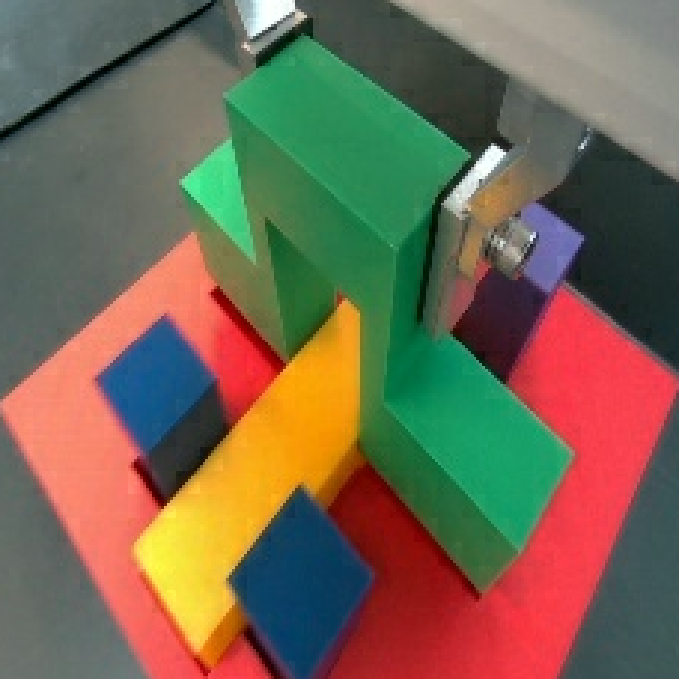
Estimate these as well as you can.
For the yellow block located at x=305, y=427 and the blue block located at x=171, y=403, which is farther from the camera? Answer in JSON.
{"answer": "yellow block"}
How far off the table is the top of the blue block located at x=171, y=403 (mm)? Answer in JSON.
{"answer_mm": 107}
